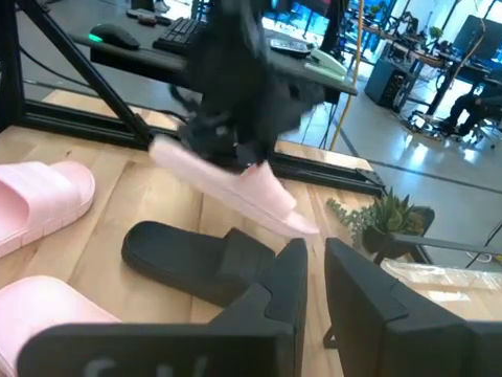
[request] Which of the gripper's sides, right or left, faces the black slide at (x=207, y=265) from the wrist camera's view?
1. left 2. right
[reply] 1.
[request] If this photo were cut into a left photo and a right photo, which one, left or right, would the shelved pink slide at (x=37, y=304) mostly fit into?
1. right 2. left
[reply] 2.
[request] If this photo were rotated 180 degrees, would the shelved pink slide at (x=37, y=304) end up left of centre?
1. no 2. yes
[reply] 1.
